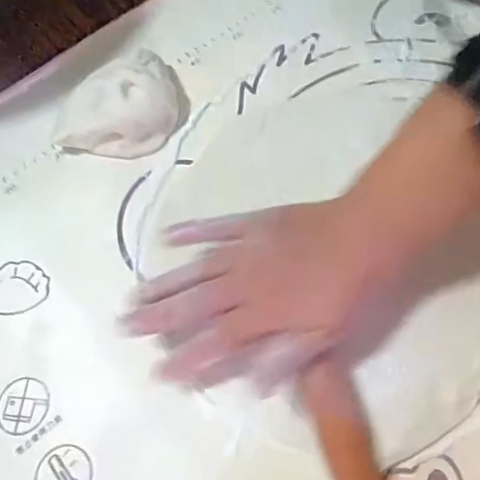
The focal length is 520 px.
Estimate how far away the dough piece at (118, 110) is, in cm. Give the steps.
Endpoints: (58, 113), (181, 112)
True size ≈ 9.3 cm
Size in the image = √((181 − 58)² + (113 − 112)²) = 123 px
Distance = focal length × true size ÷ size in the image = 520 × 9.3 ÷ 123 = 39.3 cm
